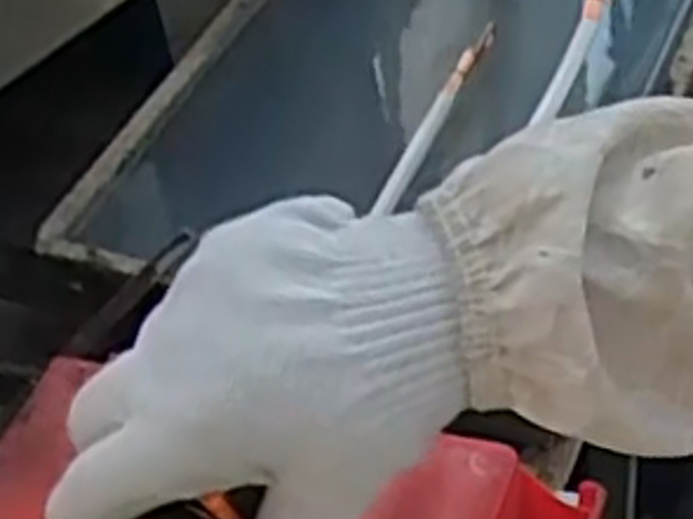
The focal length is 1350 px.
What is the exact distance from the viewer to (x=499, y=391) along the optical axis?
0.369 m

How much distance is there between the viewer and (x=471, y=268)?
14.31 inches

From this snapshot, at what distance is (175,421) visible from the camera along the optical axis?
0.369 meters

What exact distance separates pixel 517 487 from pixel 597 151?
7.15 inches

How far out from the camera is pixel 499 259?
0.361m

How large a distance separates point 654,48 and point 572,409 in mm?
497

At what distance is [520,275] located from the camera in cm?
35.6

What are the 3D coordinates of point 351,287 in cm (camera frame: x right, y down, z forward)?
(0.1, 0.8, 37.1)

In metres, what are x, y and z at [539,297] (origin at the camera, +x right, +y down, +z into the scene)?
(0.050, 0.010, 0.351)

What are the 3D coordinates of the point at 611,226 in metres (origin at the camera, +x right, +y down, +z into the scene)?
(0.072, -0.009, 0.366)

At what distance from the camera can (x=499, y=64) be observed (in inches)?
43.03

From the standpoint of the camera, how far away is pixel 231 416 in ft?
1.193

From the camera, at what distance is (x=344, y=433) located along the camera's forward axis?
37.4cm

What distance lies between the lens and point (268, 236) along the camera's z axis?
388 mm

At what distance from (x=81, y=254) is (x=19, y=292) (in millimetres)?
148
